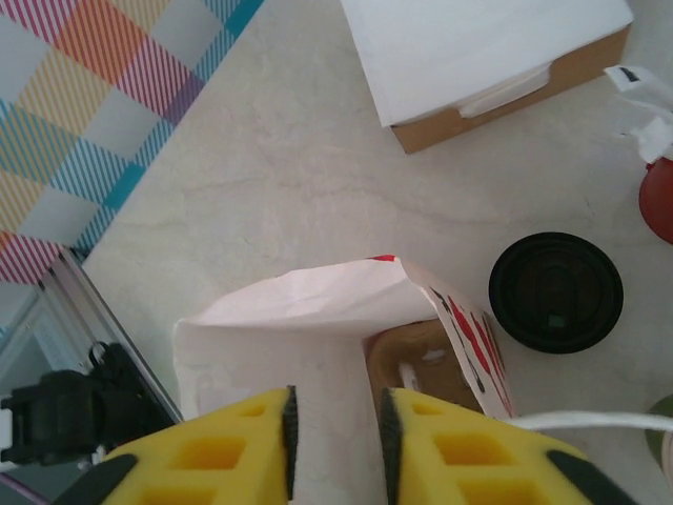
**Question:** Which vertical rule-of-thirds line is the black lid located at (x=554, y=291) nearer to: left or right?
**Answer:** Right

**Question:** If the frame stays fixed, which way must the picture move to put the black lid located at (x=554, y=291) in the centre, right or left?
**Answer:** Left

